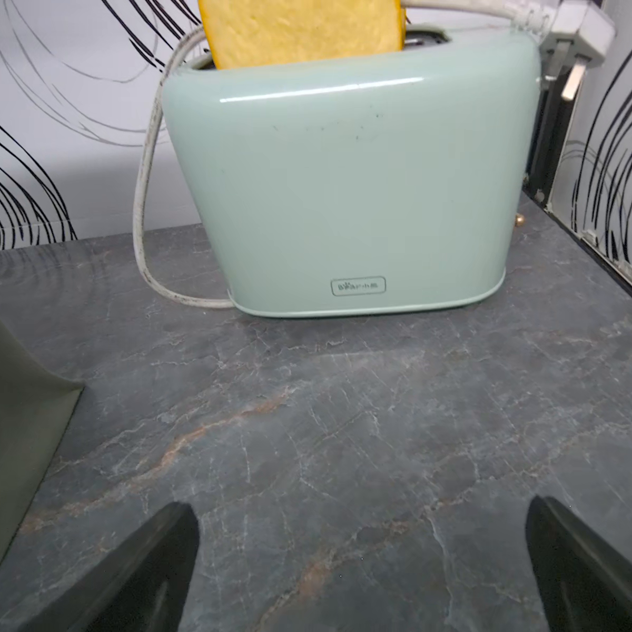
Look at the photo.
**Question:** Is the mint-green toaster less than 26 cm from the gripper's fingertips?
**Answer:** yes

